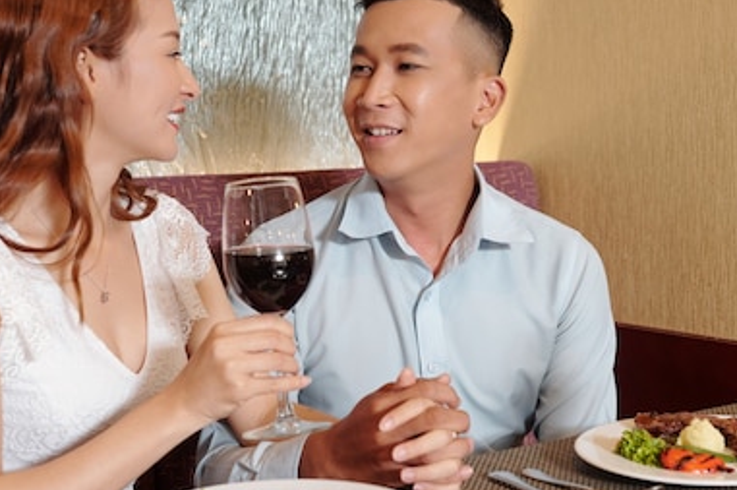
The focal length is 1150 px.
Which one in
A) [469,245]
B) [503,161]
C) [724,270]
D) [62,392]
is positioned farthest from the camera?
[503,161]

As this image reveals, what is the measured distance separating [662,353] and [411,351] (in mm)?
898

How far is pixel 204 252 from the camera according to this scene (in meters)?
1.98

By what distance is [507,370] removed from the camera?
82.1 inches

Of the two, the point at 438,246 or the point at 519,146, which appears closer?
the point at 438,246

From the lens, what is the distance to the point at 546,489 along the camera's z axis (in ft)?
4.24

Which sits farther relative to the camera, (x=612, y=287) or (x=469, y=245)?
(x=612, y=287)

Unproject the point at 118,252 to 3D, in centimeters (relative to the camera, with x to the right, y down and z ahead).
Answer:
(-40, 1, 189)

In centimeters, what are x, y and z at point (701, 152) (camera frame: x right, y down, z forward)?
(76, -21, 259)

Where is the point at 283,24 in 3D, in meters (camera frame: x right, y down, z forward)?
(-0.21, -0.54, 2.83)

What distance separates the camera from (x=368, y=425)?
56.8 inches

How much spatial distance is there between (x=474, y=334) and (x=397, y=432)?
70 centimetres

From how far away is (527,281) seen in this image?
2.10 metres

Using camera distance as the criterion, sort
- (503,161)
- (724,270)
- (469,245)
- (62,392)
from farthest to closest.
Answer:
(503,161), (724,270), (469,245), (62,392)

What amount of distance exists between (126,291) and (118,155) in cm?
21

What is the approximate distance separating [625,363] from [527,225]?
2.72 ft

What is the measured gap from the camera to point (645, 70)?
2.73 meters

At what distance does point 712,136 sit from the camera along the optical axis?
8.38 ft

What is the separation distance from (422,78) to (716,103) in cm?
80

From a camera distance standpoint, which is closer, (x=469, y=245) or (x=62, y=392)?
(x=62, y=392)

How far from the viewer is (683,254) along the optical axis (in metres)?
2.65

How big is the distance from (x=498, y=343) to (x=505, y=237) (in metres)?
0.19

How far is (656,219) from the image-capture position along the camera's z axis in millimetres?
2723
